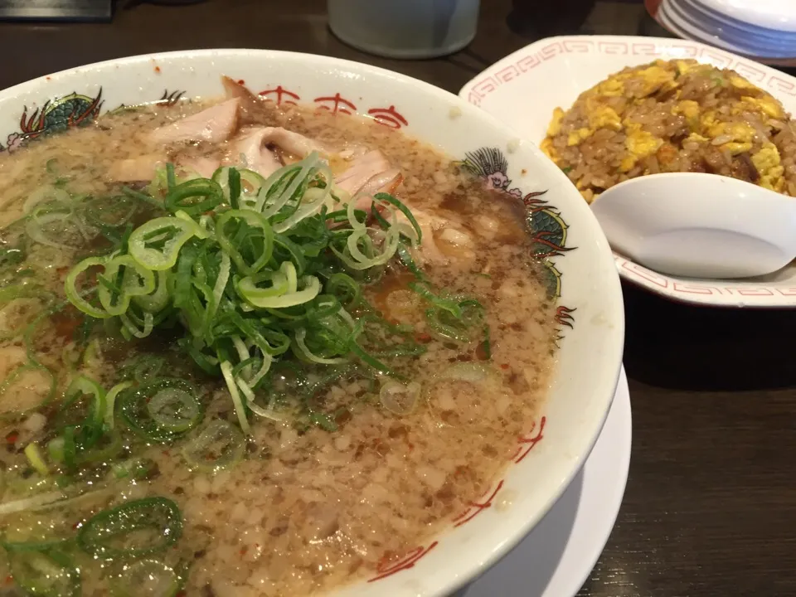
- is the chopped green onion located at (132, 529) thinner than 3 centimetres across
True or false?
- true
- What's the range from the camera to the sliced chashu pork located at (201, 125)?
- Depth: 30.6 centimetres.
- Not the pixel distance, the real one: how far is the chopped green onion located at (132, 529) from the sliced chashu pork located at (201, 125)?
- Roughly 15.3 centimetres in a straight line.
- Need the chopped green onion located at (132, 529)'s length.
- That's around 2.7 centimetres.
